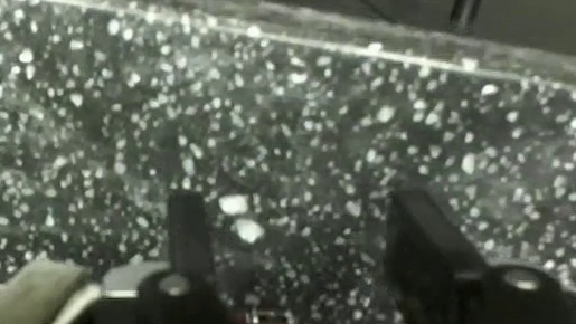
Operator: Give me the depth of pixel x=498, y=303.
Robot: ~13 centimetres
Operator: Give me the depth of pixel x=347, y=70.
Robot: ~17 centimetres
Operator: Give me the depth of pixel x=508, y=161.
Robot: ~18 centimetres
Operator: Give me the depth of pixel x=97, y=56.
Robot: ~16 centimetres
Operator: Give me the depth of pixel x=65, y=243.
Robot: ~17 centimetres
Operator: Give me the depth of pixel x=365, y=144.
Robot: ~17 centimetres
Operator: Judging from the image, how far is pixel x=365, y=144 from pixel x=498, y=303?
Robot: ~5 centimetres
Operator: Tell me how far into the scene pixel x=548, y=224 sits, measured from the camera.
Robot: ~18 centimetres
